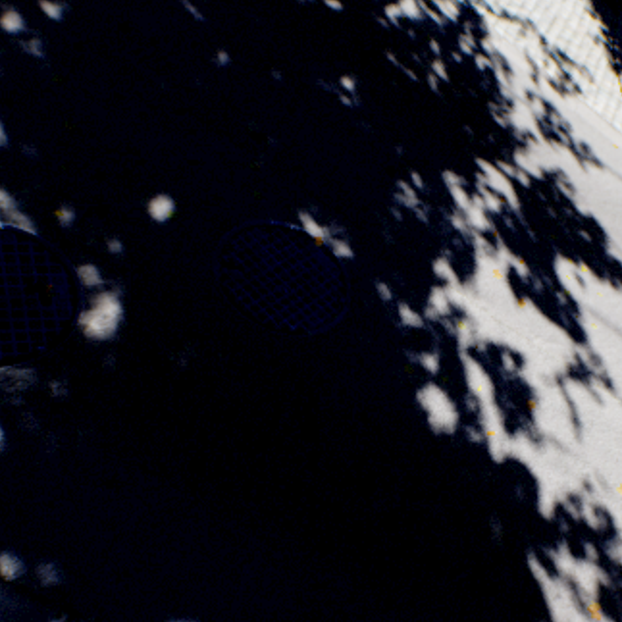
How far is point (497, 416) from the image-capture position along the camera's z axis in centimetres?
535

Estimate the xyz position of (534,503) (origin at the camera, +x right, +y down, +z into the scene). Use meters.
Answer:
(1.95, 1.67, 4.94)

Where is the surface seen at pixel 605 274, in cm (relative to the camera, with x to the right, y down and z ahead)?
(351, -43, 702)

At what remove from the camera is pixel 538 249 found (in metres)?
6.84

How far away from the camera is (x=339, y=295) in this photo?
5.56 m

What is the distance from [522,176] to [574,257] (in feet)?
3.91

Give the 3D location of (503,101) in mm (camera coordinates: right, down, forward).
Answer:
(2526, -2622, 8189)

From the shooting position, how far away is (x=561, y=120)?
847 centimetres

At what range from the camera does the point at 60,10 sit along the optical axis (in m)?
6.36

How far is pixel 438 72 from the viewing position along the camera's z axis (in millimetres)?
7978

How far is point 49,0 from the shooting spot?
6.37 m

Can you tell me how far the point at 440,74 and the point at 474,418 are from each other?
4.64m

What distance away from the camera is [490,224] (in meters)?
6.78

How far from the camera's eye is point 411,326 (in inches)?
221

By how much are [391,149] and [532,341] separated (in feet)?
8.32
